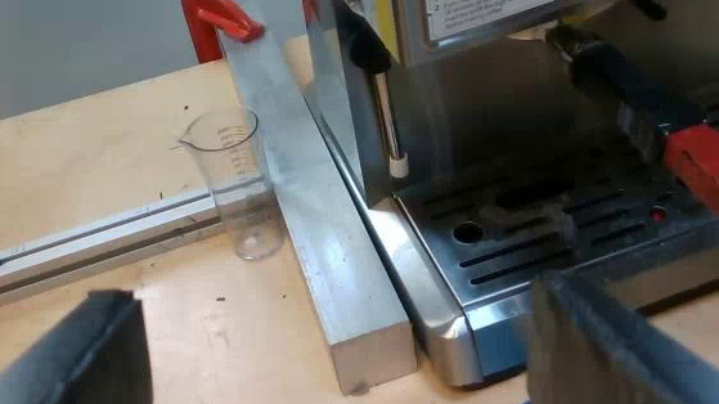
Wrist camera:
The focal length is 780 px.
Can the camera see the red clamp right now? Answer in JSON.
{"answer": true}
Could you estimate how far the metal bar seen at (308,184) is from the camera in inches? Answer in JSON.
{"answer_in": 22.9}
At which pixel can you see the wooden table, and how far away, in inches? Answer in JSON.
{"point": [63, 158], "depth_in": 29.7}
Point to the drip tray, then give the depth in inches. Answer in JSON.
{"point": [539, 223], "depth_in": 19.7}
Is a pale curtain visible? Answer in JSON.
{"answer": false}
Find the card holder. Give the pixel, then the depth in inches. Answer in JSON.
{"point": null, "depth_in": null}
